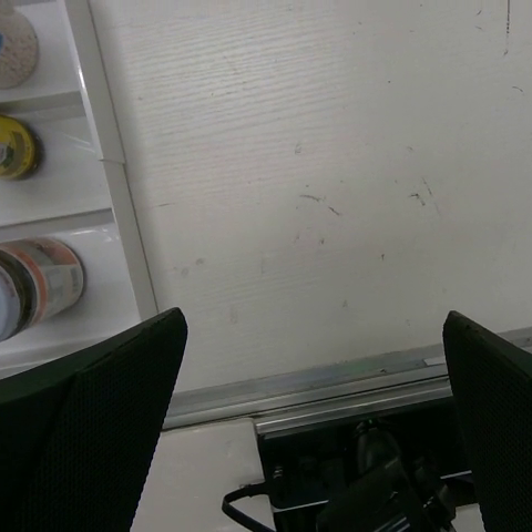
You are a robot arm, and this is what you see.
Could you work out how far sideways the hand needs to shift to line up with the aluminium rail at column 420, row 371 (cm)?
8.3 centimetres to the right.
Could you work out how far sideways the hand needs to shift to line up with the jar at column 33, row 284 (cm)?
18.4 centimetres to the left.
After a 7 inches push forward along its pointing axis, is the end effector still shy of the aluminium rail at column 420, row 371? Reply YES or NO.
NO
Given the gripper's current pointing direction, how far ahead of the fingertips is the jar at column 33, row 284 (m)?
About 0.084 metres, forward only.
